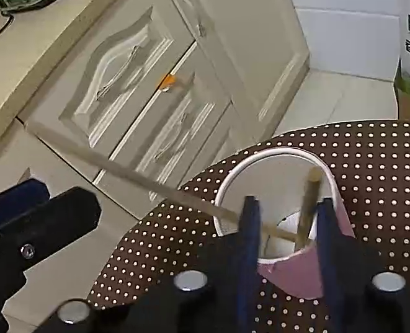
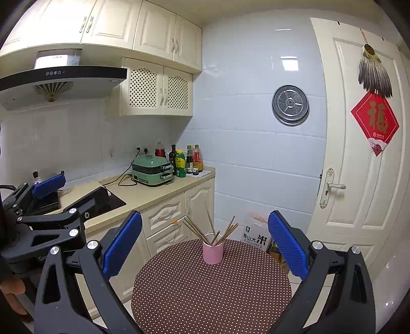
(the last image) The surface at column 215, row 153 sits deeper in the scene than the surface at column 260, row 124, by 12.0 in.
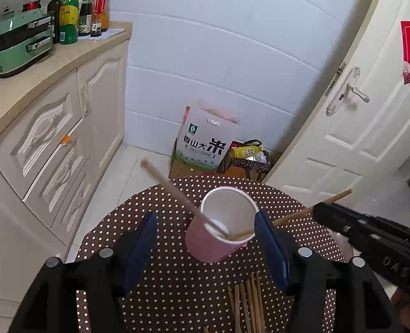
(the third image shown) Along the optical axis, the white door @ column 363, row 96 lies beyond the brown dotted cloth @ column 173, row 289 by 11.8 in.
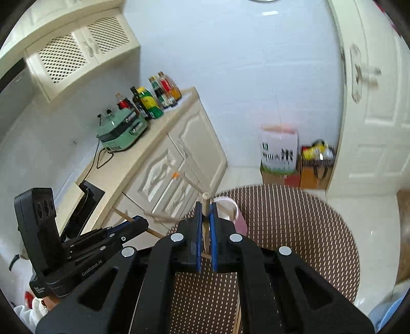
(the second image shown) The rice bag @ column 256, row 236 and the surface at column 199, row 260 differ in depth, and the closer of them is the surface at column 199, row 260.
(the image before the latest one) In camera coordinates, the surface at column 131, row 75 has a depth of 36.2 in.
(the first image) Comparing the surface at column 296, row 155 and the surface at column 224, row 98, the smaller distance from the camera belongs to the surface at column 296, row 155.
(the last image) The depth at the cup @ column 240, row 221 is 12.5 in.
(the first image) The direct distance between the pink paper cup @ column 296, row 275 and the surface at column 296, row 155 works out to 3.1 in.
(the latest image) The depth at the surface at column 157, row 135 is 31.2 in.
